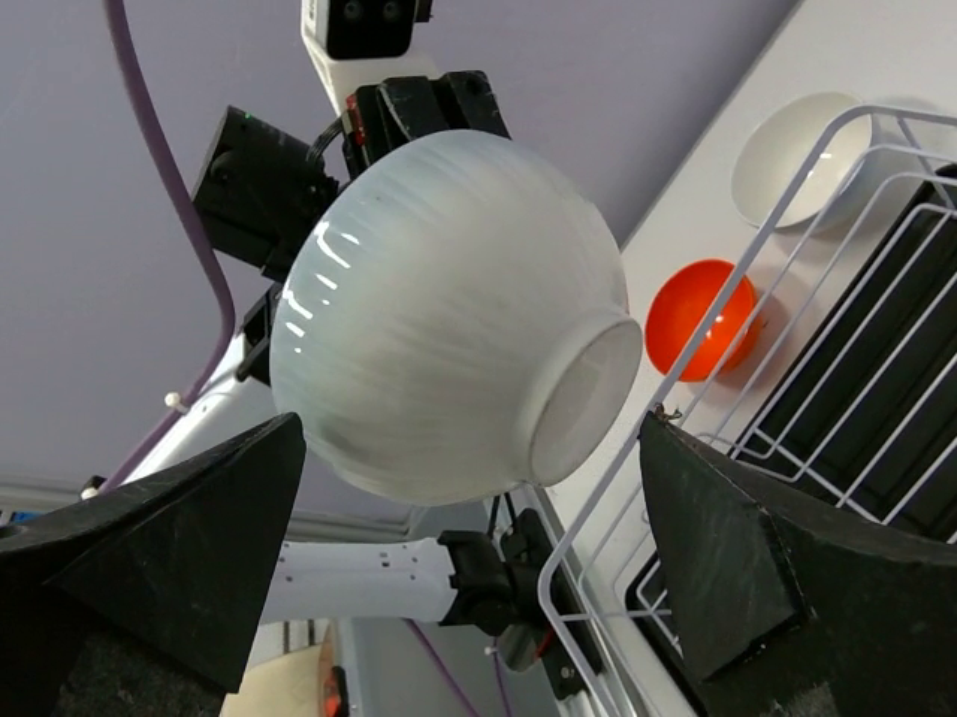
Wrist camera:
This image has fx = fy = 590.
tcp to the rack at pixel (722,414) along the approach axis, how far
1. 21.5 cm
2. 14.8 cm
1.
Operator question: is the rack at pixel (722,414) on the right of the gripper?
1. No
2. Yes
2.
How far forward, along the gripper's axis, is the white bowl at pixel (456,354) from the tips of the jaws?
0.9 cm
